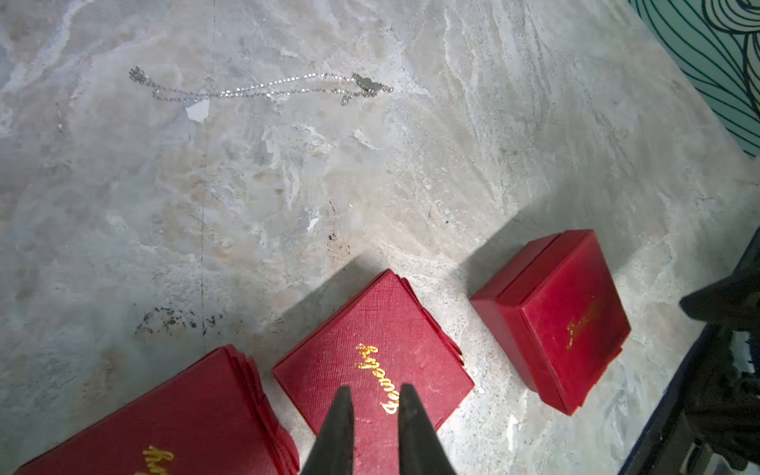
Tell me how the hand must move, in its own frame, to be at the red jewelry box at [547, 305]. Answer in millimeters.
111 mm to the right, 24 mm down and 73 mm forward
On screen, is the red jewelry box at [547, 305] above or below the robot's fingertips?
above
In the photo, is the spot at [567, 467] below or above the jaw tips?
below
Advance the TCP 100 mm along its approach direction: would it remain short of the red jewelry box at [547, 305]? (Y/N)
N
